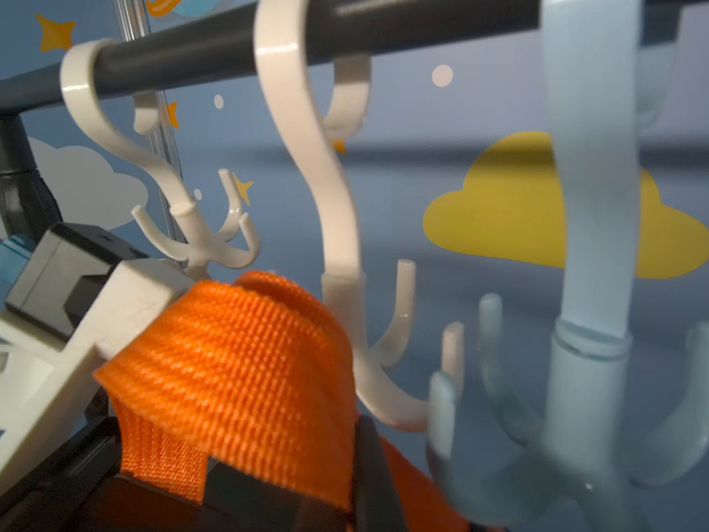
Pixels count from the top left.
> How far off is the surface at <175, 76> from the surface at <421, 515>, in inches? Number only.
5.2
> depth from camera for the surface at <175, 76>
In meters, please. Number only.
0.118
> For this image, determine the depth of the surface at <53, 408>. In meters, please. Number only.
0.128
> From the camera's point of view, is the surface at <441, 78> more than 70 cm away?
No.
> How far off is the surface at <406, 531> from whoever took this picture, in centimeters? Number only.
6.6
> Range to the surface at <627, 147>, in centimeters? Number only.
6.8
